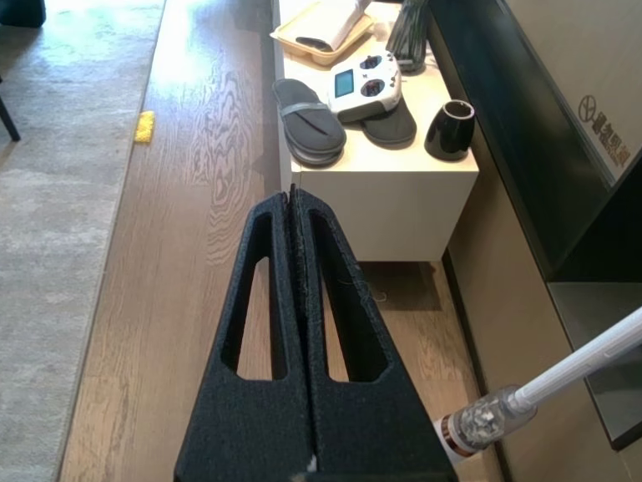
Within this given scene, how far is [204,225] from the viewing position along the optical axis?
149.4cm

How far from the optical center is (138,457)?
107.7cm

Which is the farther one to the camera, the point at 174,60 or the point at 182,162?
the point at 174,60

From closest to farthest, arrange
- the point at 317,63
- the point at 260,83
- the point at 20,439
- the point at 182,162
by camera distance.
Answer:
the point at 20,439 → the point at 317,63 → the point at 182,162 → the point at 260,83

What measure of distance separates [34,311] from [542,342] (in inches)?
44.15

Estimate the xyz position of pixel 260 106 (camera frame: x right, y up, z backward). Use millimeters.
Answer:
(-220, 478, -1878)

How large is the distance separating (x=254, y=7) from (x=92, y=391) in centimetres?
181.9

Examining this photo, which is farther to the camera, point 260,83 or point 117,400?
point 260,83

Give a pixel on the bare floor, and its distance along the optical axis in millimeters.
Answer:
(178, 263), 1397 millimeters

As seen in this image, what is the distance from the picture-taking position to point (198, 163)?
5.429ft

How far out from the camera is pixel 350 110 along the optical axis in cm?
116.3

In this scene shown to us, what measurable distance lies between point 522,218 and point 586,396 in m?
0.35

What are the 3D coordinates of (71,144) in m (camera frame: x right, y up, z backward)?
(-0.811, 0.314, -1.640)

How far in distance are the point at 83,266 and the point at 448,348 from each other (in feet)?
3.09

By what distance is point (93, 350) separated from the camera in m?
1.21

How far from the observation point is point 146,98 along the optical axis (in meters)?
1.84

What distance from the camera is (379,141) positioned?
3.804 feet

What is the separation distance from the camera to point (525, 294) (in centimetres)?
109.6
